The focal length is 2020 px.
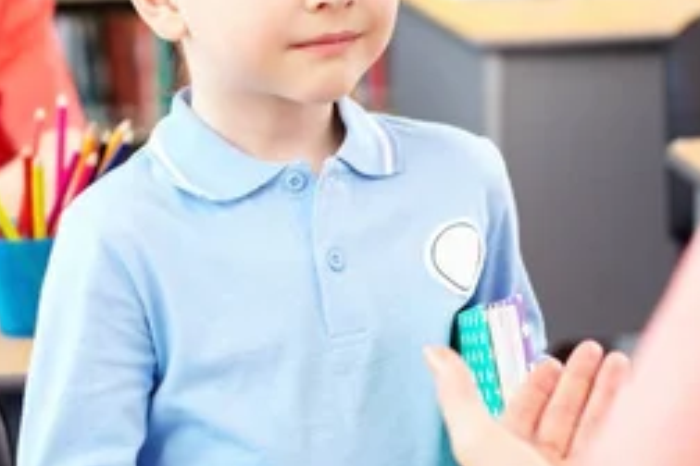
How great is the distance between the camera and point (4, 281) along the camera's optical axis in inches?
72.0

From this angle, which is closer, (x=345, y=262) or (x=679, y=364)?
(x=679, y=364)

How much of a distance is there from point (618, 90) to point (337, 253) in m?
2.19

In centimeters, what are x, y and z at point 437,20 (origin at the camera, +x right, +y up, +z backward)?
(16, 38, -364)

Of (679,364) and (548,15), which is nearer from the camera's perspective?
(679,364)

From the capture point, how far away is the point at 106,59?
530 cm

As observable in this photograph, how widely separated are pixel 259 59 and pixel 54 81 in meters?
1.06

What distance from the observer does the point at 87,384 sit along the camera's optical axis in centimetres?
130

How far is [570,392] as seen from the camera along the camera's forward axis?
3.42 ft

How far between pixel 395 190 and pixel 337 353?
135 mm

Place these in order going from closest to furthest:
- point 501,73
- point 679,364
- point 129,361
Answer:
1. point 679,364
2. point 129,361
3. point 501,73

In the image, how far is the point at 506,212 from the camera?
4.82ft

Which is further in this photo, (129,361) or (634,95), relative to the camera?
(634,95)

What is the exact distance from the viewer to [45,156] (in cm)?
188

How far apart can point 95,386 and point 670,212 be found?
2076 mm

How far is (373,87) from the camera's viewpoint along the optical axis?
5.19 meters

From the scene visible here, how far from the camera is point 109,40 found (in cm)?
530

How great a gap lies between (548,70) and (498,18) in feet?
0.52

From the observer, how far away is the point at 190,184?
1367mm

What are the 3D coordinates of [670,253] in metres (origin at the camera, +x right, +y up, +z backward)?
(0.58, -0.04, -3.66)

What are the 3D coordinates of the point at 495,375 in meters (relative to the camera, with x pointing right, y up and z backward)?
(0.09, -0.09, -1.28)

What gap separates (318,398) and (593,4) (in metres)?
2.44

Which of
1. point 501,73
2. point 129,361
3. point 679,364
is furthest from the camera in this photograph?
point 501,73
